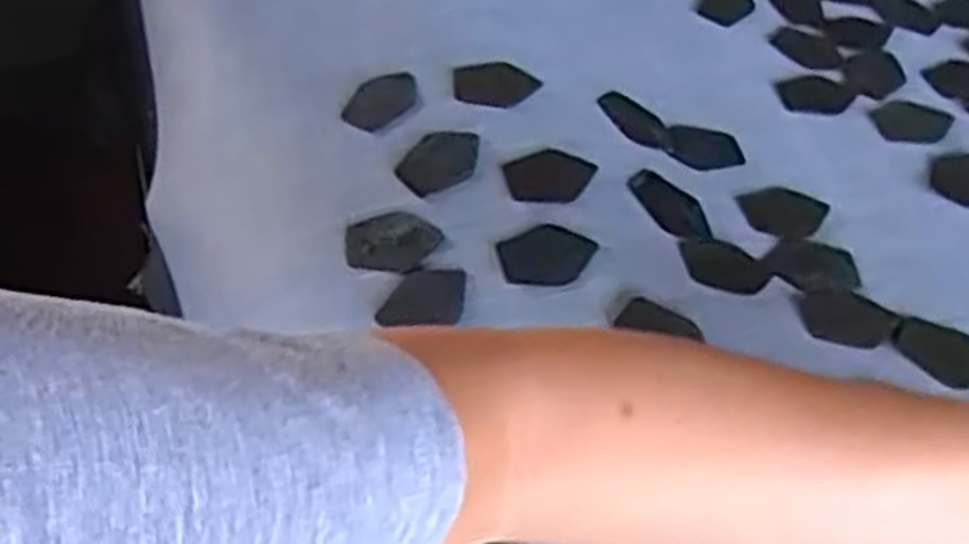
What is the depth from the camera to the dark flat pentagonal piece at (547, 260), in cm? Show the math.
Edges: (496, 245), (597, 251)
Physical size across the view: about 5.6 cm
Size in pixels = sqrt((597 - 496)^2 + (251 - 245)^2) = 101 px
Focal length: about 1010 px
Distance from the camera = focal length * physical size / size in pixels = 1010 * 5.6 / 101 = 56.0 cm
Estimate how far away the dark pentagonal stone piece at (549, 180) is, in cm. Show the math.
Edges: (502, 169), (597, 170)
Physical size across the view: about 5.6 cm
Size in pixels = sqrt((597 - 502)^2 + (170 - 169)^2) = 95 px
Distance from the camera = focal length * physical size / size in pixels = 1010 * 5.6 / 95 = 59.5 cm
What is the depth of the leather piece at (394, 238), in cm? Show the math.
Edges: (344, 240), (444, 240)
Physical size across the view: about 5.7 cm
Size in pixels = 444 - 344 = 100 px
Distance from the camera = focal length * physical size / size in pixels = 1010 * 5.7 / 100 = 57.6 cm
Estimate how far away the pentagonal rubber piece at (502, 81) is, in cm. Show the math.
Edges: (452, 76), (540, 87)
Physical size across the view: about 5.6 cm
Size in pixels = sqrt((540 - 452)^2 + (87 - 76)^2) = 89 px
Distance from the camera = focal length * physical size / size in pixels = 1010 * 5.6 / 89 = 63.6 cm
